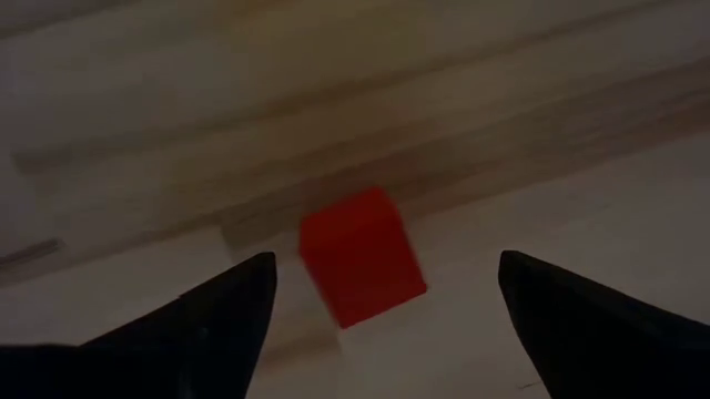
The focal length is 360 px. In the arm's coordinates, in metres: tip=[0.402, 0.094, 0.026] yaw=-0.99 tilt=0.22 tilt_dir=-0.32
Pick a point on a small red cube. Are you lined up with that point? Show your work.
Small red cube: at (361, 255)
Going straight down, the gripper lands at: (390, 265)
Offset right in the picture: about -0.011 m
Offset up in the picture: about 0.007 m
Picture right, in the arm's axes = (cos(yaw), sin(yaw)) = (cos(-0.99), sin(-0.99)) = (0.549, -0.836)
Picture up, in the arm's axes = (-sin(yaw), cos(yaw)) = (0.836, 0.549)
Move = offset right * picture right + offset up * picture up = -0.011 * (0.549, -0.836) + 0.007 * (0.836, 0.549) = (0.000, 0.013) m
Target = tip + move = (0.402, 0.094) + (0.000, 0.013) = (0.402, 0.107) m
Distance to move = sqrt(0.000^2 + 0.013^2) = 0.013 m
Lined up (within 0.02 m)? 0.013 < 0.02, so yes
